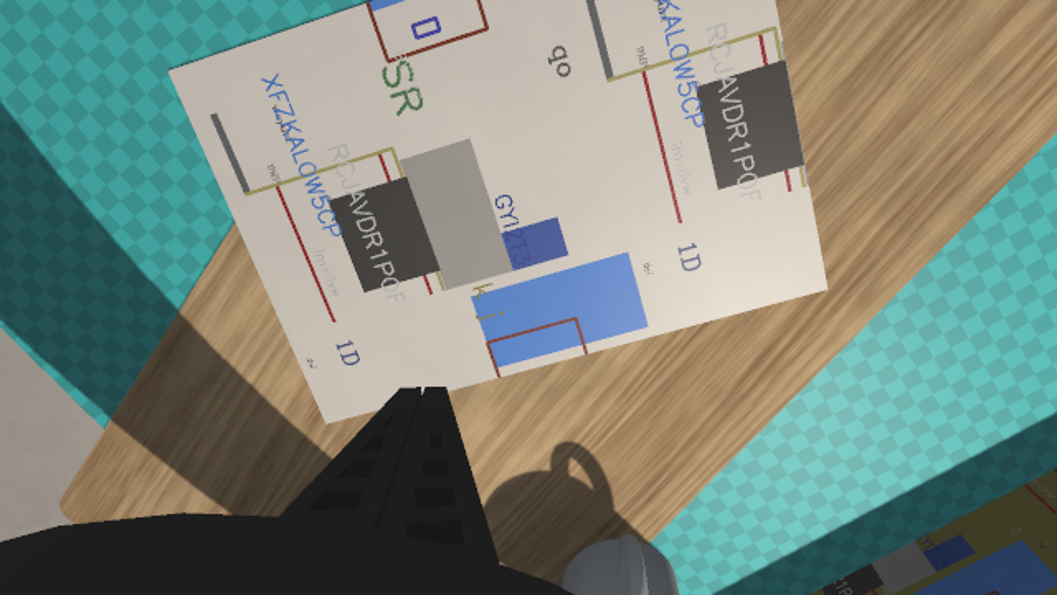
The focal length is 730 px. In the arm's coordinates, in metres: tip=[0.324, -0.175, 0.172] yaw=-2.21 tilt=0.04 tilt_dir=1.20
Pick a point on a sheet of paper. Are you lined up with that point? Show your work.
Sheet of paper: pixel (506, 180)
Where the gripper would land: (505, 172)
Gap right in the image ≈ 0.001 m
Gap up in the image ≈ -0.004 m
Image right, in the arm's axes = (cos(yaw), sin(yaw)) = (cos(-2.21), sin(-2.21)) = (-0.597, -0.803)
Image up, in the arm's axes = (-sin(yaw), cos(yaw)) = (0.803, -0.597)
Move = gap right × image right + gap up × image up = 0.001 × (-0.597, -0.803) + (-0.004) × (0.803, -0.597) = (-0.004, 0.002) m
Goal = tip + move = (0.324, -0.175) + (-0.004, 0.002) = (0.320, -0.173) m
Distance to move = √((-0.004)² + 0.002²) = 0.004 m
Lined up (within 0.02 m)? 0.004 < 0.02, so yes
